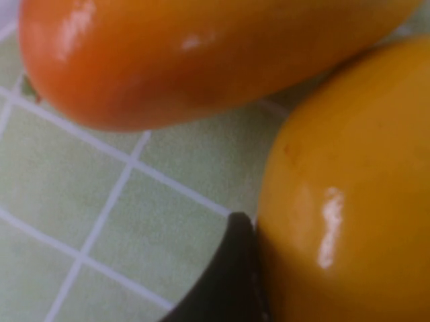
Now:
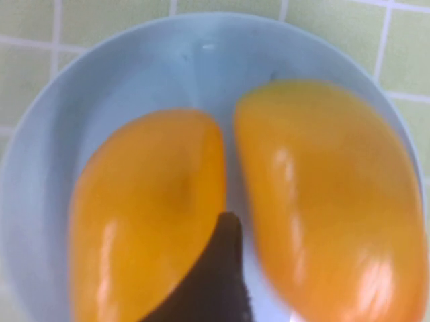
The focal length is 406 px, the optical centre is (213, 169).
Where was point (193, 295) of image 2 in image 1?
on the gripper
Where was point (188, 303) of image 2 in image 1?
on the gripper
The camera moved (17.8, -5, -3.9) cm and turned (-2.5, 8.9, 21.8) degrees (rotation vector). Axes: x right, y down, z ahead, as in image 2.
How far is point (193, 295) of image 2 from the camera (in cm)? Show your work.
Match in image 1: it moves with the camera, so can't triangulate
Depth by eye ≈ 7.5 cm
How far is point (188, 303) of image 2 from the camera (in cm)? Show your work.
Match in image 1: it moves with the camera, so can't triangulate
Depth by eye ≈ 7.2 cm
